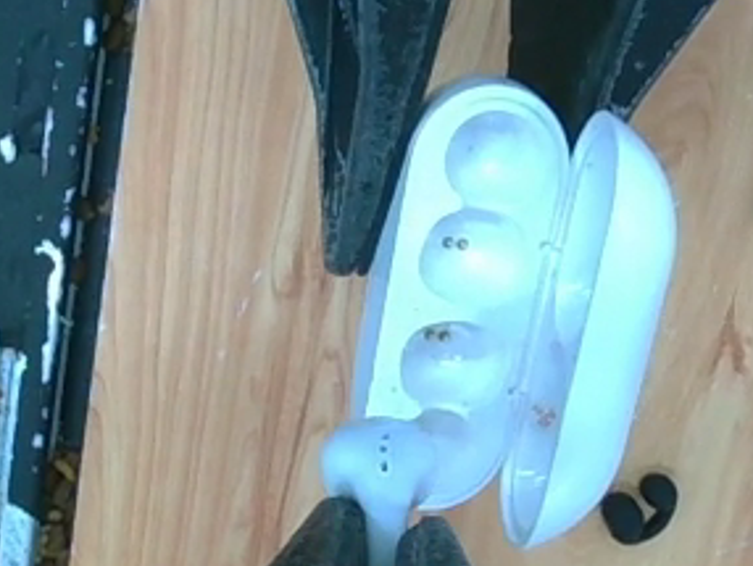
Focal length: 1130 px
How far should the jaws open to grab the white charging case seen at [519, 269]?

The white charging case seen at [519, 269]: about 1.7 in.

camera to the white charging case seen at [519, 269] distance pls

The white charging case seen at [519, 269] sits about 6.6 in away.

